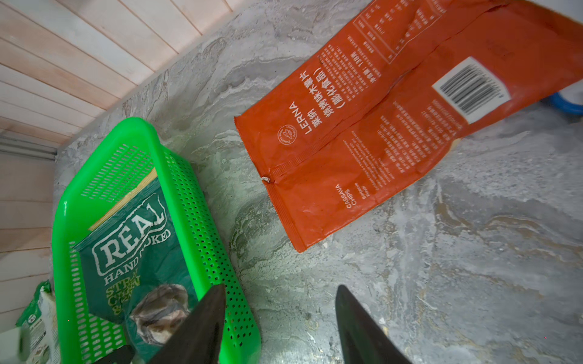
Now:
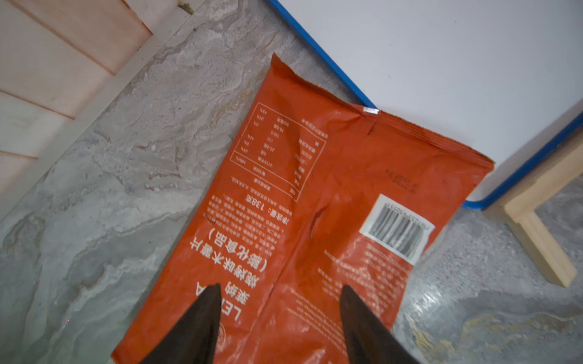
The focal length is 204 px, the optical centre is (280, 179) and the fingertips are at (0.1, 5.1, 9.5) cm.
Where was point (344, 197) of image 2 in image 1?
[433, 59]
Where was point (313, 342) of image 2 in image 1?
[351, 168]
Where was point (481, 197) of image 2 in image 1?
out of view
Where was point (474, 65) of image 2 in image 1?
out of view
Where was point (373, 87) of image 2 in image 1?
out of view
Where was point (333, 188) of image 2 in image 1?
[427, 53]
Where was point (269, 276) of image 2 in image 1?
[341, 113]
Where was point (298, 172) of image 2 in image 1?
[403, 38]
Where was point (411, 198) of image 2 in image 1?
[499, 64]
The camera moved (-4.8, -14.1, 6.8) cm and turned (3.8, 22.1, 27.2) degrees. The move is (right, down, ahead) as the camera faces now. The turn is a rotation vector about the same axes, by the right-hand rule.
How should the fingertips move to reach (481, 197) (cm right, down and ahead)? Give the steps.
Same point in image 1: out of view, so can't triangulate
Estimated depth ~ 16.3 cm
Right of the camera = (x - centre x) * depth / focal length = (481 - 280) * 16.3 / 204 = 16.1 cm
Down from the camera = (y - centre y) * depth / focal length = (197 - 179) * 16.3 / 204 = 1.4 cm
Offset = (right, down, depth) - fingertips = (16.1, 1.4, 16.3) - (0.1, 5.1, 9.5) = (16.0, -3.7, 6.8) cm
If I closed now, would that point be between the fingertips? no
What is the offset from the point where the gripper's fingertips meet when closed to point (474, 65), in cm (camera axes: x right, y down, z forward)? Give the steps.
Same point in image 1: out of view, so can't triangulate
Estimated depth ~ 17.0 cm
Right of the camera ~ 16.3 cm
Down from the camera ~ -8.8 cm
Offset = (right, down, depth) - fingertips = (16.3, -8.8, 17.0) - (0.1, 5.1, 9.5) = (16.2, -13.9, 7.5) cm
If I closed now, would that point be between the fingertips? no
